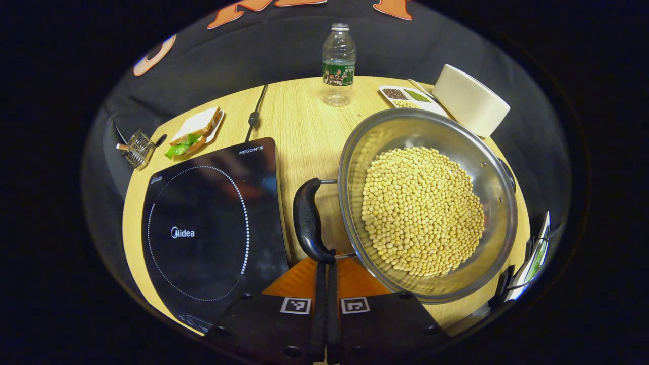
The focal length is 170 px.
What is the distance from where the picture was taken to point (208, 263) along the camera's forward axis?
4.57 inches

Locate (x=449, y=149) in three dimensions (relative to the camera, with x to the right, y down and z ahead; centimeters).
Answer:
(19.8, -6.5, 19.2)

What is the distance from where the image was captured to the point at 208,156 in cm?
18.1

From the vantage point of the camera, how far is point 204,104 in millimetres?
370

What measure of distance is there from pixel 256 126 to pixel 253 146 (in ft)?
0.406

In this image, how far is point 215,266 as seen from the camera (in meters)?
0.115

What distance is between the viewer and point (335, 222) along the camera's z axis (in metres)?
0.187

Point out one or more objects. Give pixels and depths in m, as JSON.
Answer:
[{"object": "cooktop", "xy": [213, 228], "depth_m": 0.136}, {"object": "wooden table", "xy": [304, 112], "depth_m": 0.293}]

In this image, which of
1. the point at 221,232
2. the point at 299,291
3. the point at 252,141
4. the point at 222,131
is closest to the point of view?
the point at 299,291

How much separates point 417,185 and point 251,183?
0.635 ft

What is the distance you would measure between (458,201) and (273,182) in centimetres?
23.8

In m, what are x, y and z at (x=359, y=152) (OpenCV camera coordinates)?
(0.038, -0.040, 0.163)

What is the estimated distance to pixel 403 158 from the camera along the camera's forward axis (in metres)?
0.194

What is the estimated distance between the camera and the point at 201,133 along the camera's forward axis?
0.235 meters

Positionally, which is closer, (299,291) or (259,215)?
(299,291)

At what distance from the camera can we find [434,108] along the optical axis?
11.33 inches

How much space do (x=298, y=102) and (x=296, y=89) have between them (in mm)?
85

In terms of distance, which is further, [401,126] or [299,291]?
[401,126]
